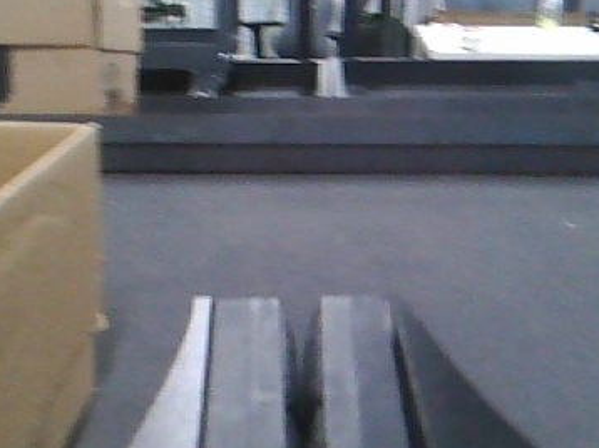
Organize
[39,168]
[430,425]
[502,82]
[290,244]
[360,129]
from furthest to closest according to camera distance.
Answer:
[502,82] > [360,129] > [290,244] > [39,168] > [430,425]

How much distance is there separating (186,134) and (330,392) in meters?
0.93

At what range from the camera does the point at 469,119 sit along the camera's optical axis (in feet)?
3.29

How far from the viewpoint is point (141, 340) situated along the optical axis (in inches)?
25.92

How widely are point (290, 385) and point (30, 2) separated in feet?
3.48

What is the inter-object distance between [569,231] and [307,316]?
0.33 meters

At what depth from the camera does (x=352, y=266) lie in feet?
2.58

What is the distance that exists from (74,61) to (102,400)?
57.6 cm

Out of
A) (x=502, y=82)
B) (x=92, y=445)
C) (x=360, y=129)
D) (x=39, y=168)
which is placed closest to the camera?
(x=39, y=168)

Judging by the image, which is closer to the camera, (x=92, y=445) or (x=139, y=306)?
(x=92, y=445)

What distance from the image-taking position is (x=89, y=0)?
39.54 inches

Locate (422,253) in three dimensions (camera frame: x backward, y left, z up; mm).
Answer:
(-815, -119, -28)

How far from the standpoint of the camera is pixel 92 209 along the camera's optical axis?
52.7cm

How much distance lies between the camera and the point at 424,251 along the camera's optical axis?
0.82 meters

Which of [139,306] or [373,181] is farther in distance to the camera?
[373,181]

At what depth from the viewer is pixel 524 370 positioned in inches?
24.57

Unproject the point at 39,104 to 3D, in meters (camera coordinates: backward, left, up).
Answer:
(-1.090, 0.346, 0.159)

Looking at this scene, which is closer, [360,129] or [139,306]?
[139,306]

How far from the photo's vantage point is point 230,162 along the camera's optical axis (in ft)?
3.37

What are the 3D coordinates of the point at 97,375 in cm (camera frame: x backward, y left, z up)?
(-60.7, 14.4, -10.7)

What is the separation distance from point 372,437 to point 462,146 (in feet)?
3.16

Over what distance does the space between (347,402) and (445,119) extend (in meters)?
0.94

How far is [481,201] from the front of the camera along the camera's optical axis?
951 millimetres
